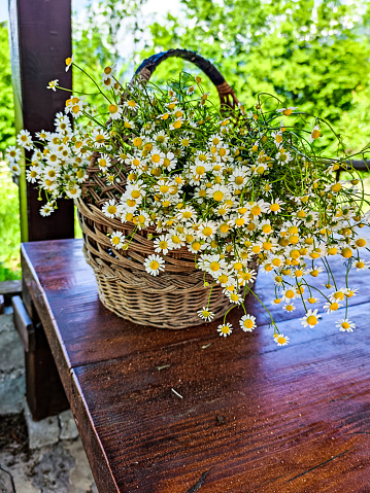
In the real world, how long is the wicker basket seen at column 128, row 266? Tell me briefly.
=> 32.1 cm.
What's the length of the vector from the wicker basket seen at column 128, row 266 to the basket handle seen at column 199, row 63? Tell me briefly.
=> About 29.9 cm apart.
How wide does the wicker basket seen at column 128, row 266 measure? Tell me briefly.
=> Close to 20.4 cm.
